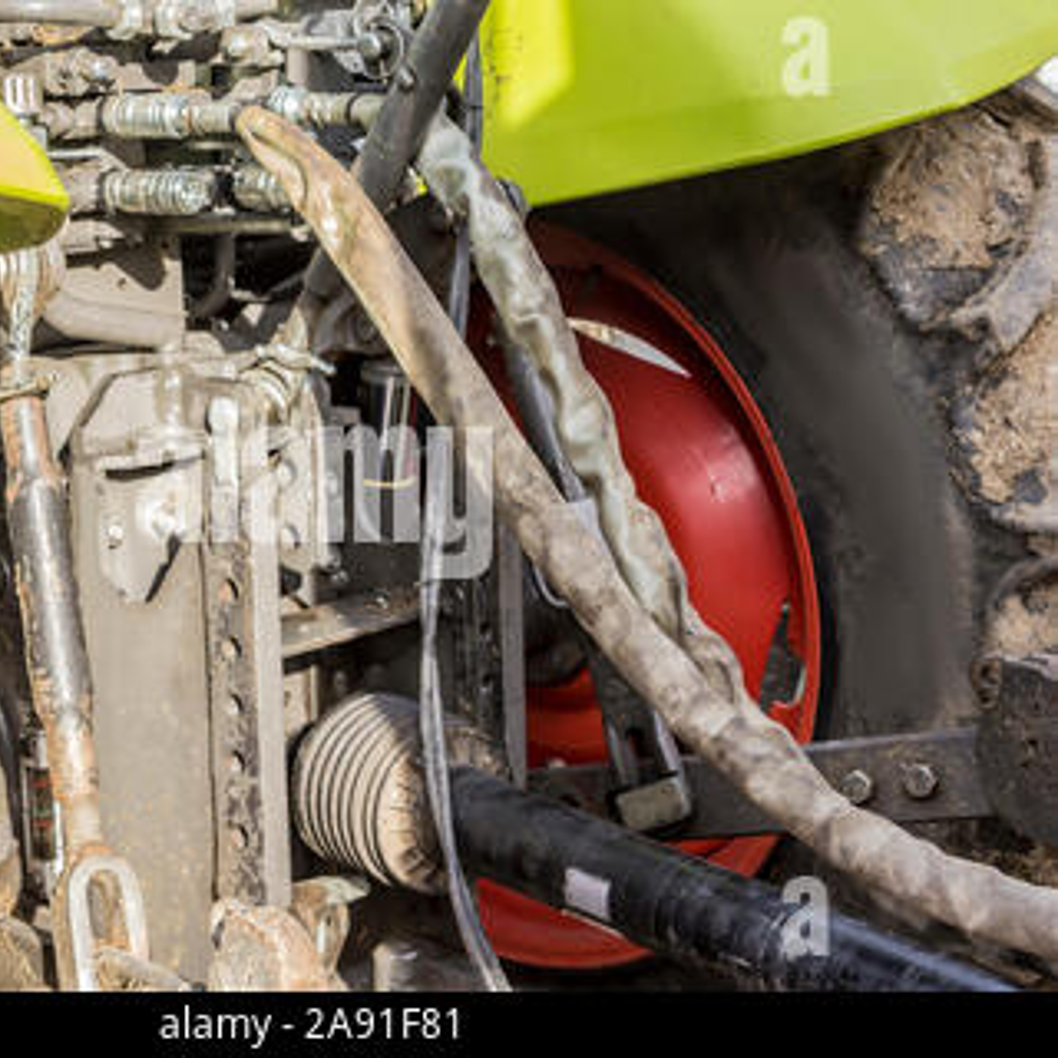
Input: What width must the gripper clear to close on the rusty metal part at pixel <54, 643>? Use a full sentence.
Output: A grasp on the rusty metal part at pixel <54, 643> requires a jaw opening of about 5cm.
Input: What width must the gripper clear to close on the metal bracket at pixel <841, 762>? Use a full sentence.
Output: Edge to edge, the metal bracket at pixel <841, 762> spans 8cm.
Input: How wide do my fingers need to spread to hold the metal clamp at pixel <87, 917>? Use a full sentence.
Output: The width across the metal clamp at pixel <87, 917> works out to 7cm.
